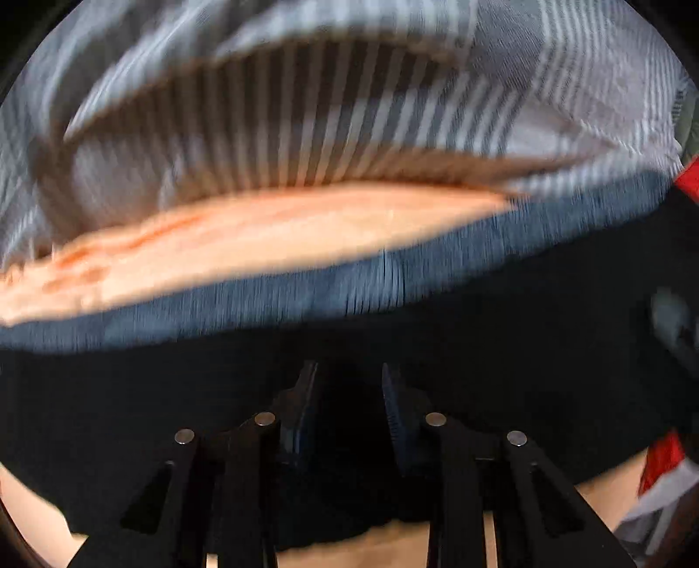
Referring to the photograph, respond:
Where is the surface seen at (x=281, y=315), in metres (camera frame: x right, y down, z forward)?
(-0.041, 0.012, 0.153)

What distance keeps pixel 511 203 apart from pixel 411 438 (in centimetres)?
19.3

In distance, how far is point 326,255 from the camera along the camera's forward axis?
0.166 meters

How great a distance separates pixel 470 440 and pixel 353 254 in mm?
125

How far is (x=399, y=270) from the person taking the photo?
164 mm

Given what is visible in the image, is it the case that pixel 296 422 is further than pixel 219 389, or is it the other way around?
pixel 219 389

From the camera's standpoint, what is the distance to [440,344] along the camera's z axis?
0.481 feet

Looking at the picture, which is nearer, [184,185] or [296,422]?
[296,422]

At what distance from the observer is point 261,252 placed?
0.543 ft

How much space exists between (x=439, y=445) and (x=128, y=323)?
202 millimetres

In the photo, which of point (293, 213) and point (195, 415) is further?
point (293, 213)

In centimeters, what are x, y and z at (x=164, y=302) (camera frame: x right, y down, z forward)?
(-12.6, 0.5, 15.2)

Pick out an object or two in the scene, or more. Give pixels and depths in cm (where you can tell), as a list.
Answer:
- black pants [502, 349]: 14.0 cm
- peach-coloured bedsheet [261, 236]
- grey-and-white striped blanket [305, 130]
- blue-grey ribbed waistband [305, 297]: 15.7 cm

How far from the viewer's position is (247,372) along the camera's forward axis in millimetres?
135

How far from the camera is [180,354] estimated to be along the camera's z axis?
138 millimetres

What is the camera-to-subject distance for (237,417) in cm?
12.0

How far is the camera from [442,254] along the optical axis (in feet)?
0.553

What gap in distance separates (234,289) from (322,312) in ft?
0.186
